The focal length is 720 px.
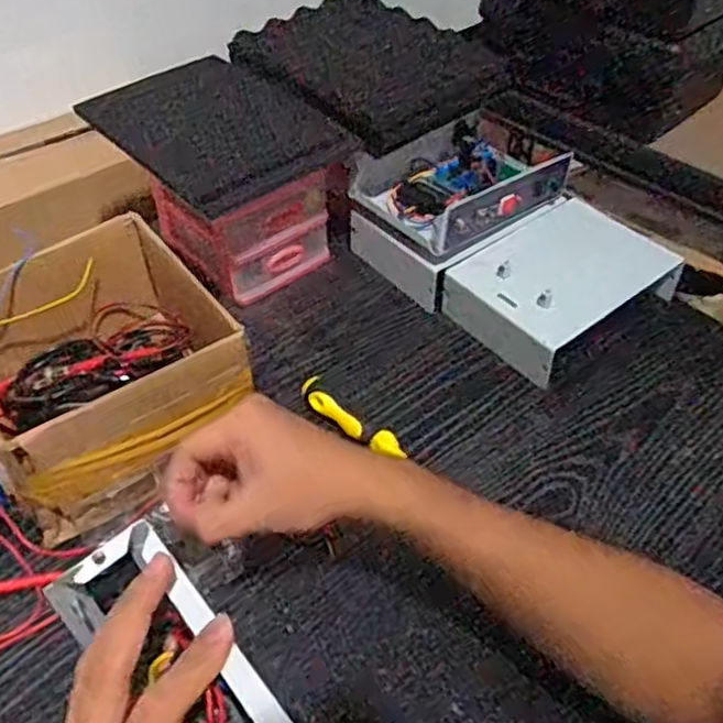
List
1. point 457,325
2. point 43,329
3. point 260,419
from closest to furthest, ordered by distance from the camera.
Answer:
point 260,419
point 43,329
point 457,325

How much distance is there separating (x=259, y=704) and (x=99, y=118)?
66.3cm

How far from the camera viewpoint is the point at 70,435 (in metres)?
0.536

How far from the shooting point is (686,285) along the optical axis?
885 millimetres

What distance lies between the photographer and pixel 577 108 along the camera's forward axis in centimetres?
87.7

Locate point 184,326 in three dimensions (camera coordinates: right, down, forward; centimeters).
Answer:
(-17.2, -3.5, 69.3)

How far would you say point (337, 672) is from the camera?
539mm

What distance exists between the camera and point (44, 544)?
58.6 cm

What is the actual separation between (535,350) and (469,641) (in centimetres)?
27.1

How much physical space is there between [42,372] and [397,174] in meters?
0.423

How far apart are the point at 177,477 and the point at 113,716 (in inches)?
6.40

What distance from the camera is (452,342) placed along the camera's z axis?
0.758m

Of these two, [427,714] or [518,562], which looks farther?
[427,714]

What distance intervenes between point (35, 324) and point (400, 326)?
14.37 inches

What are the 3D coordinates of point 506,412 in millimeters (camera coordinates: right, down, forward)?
(143, 48, 733)

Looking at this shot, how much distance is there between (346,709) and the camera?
528 millimetres

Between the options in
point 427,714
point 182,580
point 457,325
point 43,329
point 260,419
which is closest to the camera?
point 182,580

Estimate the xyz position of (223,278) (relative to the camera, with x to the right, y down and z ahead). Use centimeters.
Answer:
(-15.1, -9.2, 78.2)

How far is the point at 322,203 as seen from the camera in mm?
779

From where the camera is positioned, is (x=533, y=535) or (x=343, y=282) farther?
(x=343, y=282)

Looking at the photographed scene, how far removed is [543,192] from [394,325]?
221 millimetres

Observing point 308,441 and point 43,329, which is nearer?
point 308,441

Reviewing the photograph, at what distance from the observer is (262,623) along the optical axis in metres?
0.555
